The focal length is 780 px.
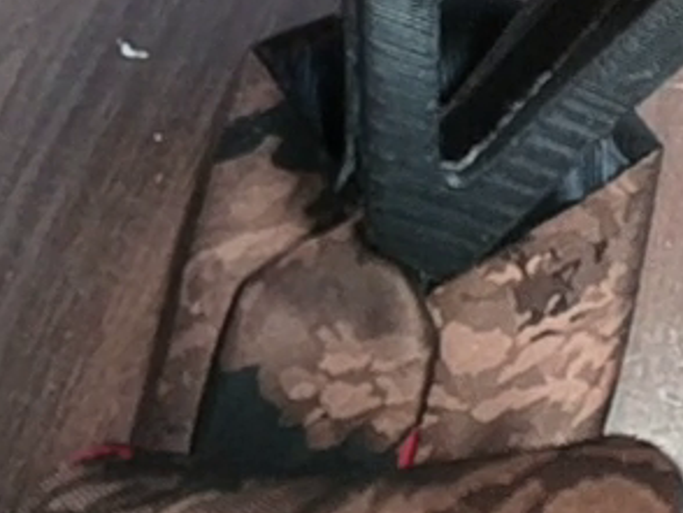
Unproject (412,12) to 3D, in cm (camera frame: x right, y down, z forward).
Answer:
(0.9, -3.0, 9.3)

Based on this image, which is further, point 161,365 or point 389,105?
point 161,365

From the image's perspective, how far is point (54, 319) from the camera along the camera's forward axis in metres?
0.130

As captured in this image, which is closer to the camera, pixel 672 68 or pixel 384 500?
pixel 384 500

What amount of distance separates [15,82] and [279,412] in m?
0.096

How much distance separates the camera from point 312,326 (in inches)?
4.48

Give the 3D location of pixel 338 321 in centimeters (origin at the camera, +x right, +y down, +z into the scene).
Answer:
(-0.1, 0.9, 11.4)

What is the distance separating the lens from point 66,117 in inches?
5.88

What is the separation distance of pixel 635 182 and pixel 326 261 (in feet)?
0.186

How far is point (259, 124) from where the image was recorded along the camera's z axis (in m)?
0.133

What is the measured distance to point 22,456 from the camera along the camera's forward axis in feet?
0.390

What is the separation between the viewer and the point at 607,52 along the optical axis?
0.307 ft

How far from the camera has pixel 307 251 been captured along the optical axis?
12.0cm

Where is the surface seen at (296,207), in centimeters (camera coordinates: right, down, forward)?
(-0.7, -0.8, 12.5)

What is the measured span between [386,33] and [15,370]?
3.29 inches

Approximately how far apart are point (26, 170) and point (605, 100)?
0.106 metres

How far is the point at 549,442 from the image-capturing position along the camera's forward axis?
0.111 meters

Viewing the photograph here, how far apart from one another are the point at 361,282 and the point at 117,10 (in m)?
0.091

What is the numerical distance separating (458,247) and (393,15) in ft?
0.113

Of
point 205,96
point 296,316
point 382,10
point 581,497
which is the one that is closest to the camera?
point 581,497

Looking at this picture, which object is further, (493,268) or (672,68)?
(493,268)

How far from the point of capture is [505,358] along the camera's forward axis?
116 mm

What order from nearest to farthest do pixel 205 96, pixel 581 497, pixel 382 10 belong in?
pixel 581 497 → pixel 382 10 → pixel 205 96
